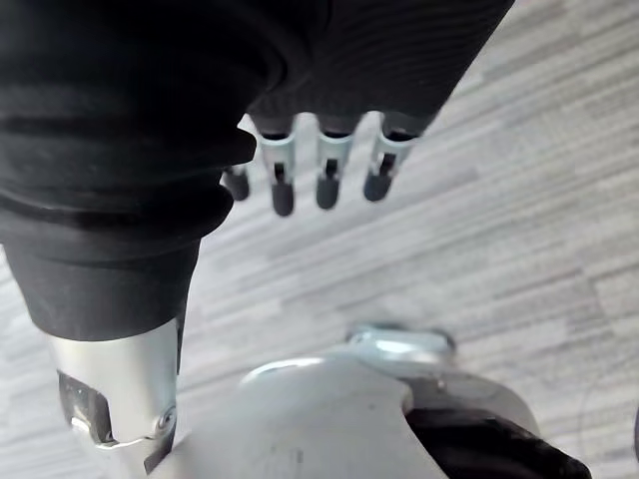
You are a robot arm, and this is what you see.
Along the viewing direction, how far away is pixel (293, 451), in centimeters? 11.3
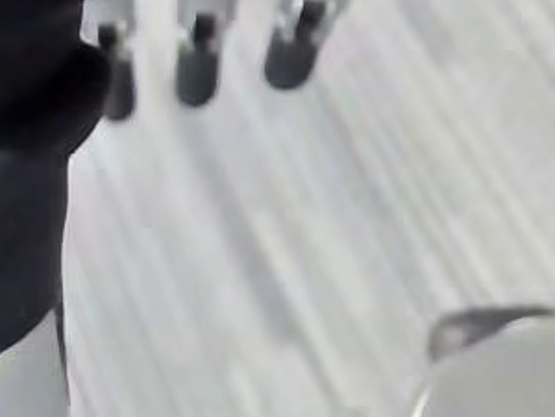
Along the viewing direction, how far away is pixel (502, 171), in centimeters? 53.7
